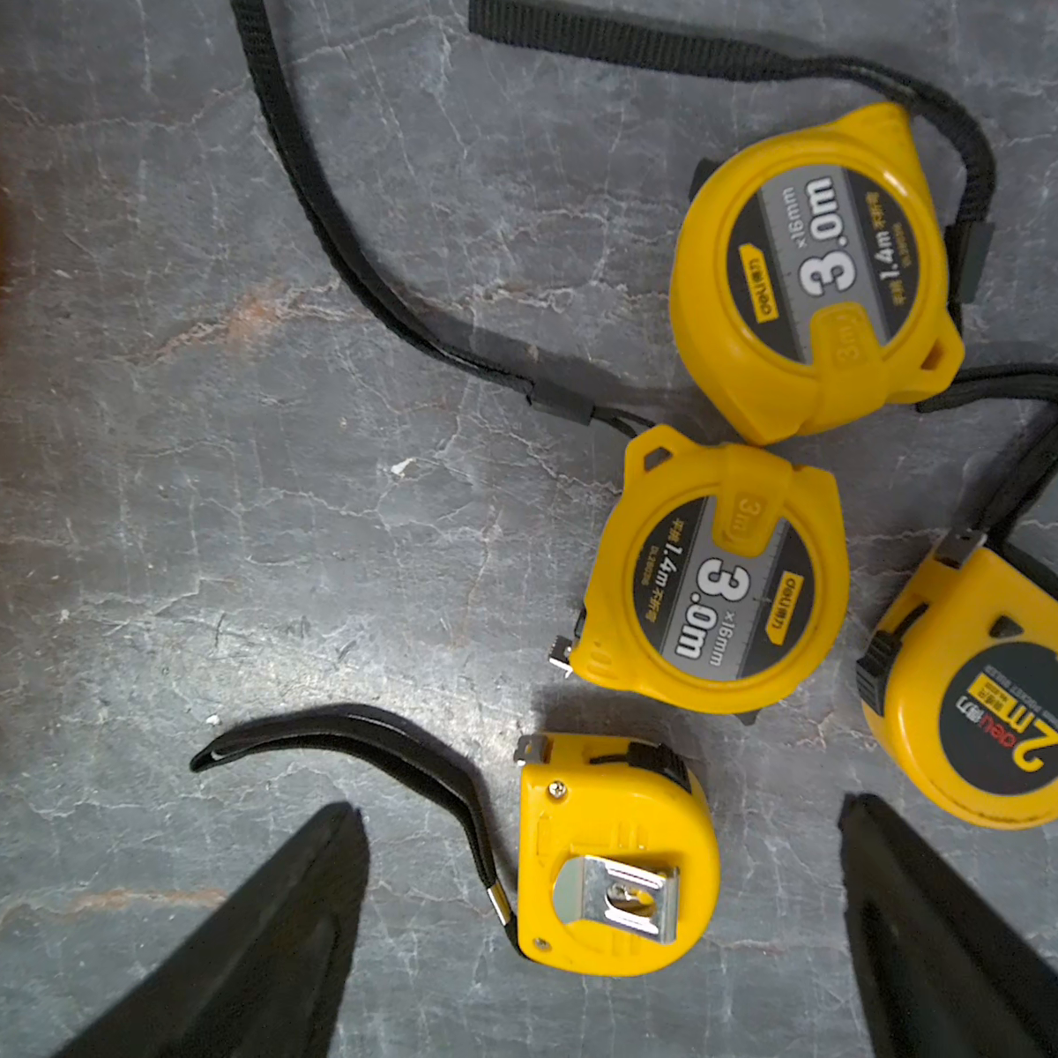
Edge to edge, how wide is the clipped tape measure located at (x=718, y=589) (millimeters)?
58

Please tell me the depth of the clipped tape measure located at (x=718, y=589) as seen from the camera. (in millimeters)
136

